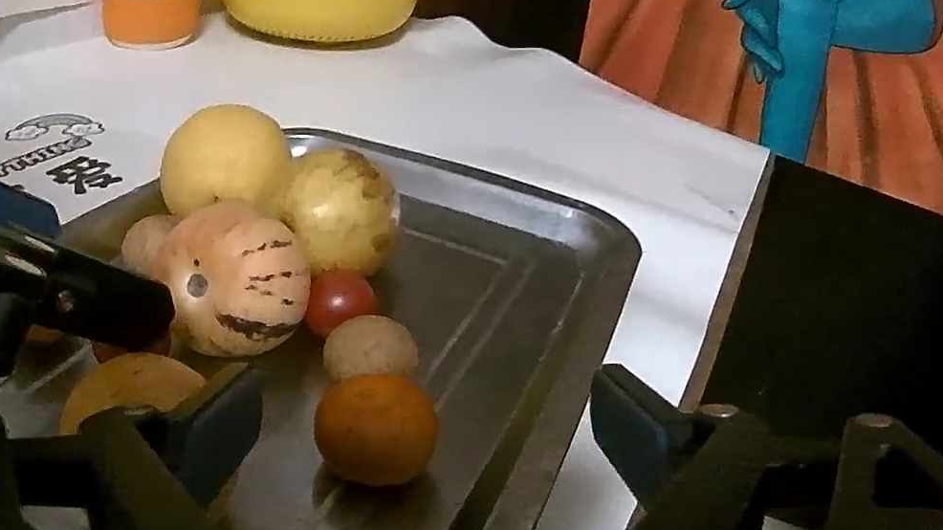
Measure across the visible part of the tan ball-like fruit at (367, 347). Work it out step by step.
Physical size ≈ 2.8 cm
Edge pixels: (322, 351), (416, 343)
Apparent size = √((416 - 322)² + (351 - 343)²) = 94 px
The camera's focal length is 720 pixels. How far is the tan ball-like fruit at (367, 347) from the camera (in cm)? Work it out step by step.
Distance = focal length · physical size / apparent size = 720 · 2.8 / 94 = 21.4 cm
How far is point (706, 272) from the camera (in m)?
0.32
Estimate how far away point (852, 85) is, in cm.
70.0
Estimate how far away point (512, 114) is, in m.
0.49
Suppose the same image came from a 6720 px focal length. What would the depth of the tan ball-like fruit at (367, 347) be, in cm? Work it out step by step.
Distance = focal length · physical size / apparent size = 6720 · 2.8 / 94 = 200.2 cm
